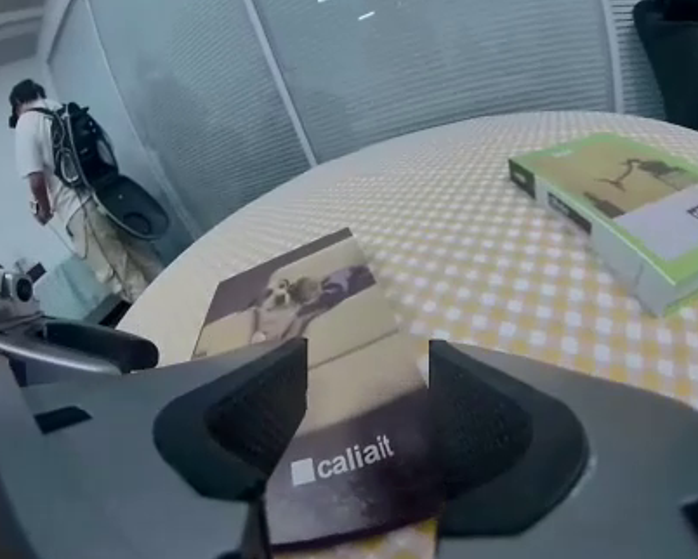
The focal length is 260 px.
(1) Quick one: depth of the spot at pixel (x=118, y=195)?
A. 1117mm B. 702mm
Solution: A
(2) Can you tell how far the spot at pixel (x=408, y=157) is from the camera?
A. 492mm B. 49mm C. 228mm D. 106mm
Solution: A
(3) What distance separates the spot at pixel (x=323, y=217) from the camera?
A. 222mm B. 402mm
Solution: B
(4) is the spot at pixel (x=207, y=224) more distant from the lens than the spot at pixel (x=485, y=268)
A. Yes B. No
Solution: A
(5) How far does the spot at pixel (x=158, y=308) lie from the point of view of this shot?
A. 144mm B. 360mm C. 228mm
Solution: B
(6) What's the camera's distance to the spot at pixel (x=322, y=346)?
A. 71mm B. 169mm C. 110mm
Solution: B
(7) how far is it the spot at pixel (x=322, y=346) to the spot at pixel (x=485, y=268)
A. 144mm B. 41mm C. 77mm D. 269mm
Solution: A
